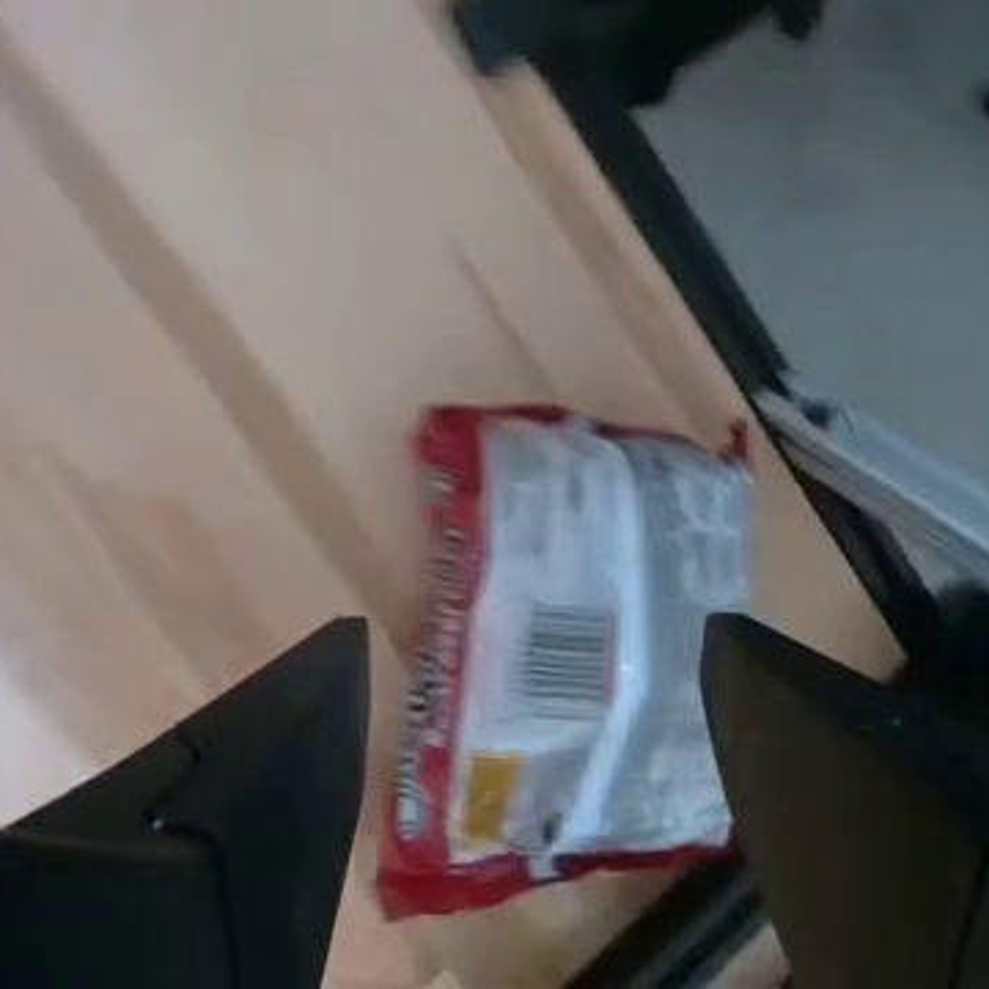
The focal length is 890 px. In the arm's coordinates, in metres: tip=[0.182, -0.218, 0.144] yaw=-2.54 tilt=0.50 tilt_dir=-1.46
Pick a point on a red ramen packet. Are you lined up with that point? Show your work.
Red ramen packet: pixel (589, 512)
Where the gripper would land: (372, 611)
Error right in the picture ≈ 0.056 m
Error up in the picture ≈ 0.027 m
Picture right, in the arm's axes = (cos(yaw), sin(yaw)) = (cos(-2.54), sin(-2.54)) = (-0.824, -0.566)
Picture up, in the arm's axes = (-sin(yaw), cos(yaw)) = (0.566, -0.824)
Move = error right × picture right + error up × picture up = 0.056 × (-0.824, -0.566) + 0.027 × (0.566, -0.824) = (-0.031, -0.054) m
Target = tip + move = (0.182, -0.218) + (-0.031, -0.054) = (0.151, -0.272) m
Length of the move = √((-0.031)² + (-0.054)²) = 0.062 m
Lined up (within 0.02 m)? 0.062 ≥ 0.02, so no
